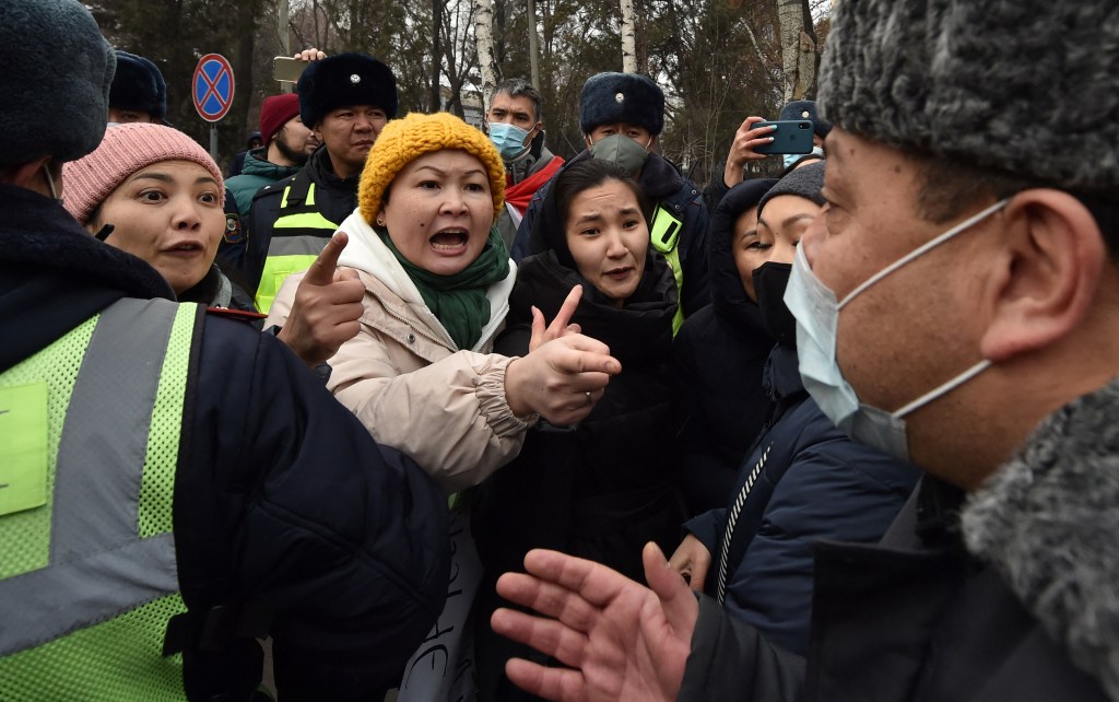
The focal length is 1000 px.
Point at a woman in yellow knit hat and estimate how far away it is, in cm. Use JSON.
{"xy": [448, 312], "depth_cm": 161.1}
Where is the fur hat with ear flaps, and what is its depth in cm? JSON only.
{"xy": [344, 86], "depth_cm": 260.3}
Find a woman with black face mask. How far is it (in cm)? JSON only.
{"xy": [788, 456], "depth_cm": 123.3}
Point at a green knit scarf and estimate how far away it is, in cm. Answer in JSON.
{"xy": [460, 289], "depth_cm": 166.2}
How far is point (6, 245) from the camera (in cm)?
94.1
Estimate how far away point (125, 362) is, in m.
0.97
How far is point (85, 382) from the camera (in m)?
0.95
